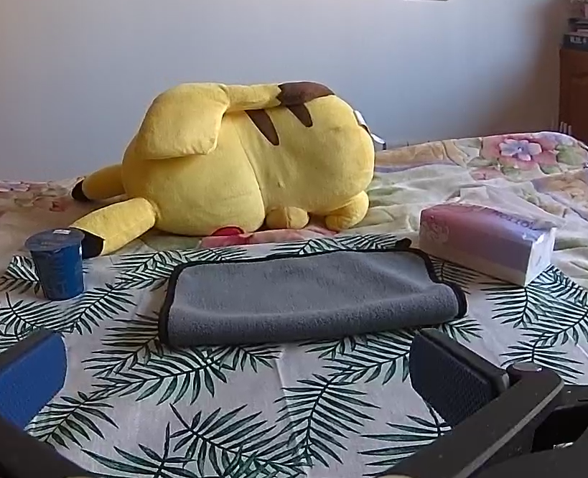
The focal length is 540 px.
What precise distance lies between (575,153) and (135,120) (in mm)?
1325

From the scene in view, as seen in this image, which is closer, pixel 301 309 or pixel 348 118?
pixel 301 309

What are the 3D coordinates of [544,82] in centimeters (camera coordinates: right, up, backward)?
(96.6, 57.5, -181.8)

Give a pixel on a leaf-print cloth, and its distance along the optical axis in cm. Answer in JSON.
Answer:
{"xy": [208, 402], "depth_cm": 39.4}

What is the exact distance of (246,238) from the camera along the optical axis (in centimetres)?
73.6

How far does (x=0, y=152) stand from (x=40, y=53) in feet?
1.253

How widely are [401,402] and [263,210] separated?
1.424 ft

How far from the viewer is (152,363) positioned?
438mm

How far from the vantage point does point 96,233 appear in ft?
2.131

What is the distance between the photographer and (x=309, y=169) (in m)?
0.765

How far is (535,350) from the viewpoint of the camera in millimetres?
445

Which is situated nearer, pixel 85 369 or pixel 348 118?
pixel 85 369

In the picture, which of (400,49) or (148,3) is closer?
(148,3)

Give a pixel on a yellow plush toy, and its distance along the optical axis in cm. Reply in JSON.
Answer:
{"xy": [244, 166], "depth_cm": 74.9}

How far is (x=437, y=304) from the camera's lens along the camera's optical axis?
0.484 metres

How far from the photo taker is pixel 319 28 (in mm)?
1657

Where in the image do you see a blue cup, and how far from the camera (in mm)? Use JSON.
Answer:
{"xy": [55, 263], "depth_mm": 524}

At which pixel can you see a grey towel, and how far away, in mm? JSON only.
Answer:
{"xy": [309, 298], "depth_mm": 531}

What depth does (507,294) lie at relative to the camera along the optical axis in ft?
1.787

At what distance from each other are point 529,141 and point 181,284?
881mm

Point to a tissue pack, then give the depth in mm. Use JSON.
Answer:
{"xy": [488, 241], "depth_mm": 574}

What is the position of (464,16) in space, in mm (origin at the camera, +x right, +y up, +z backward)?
(612, 768, -1696)
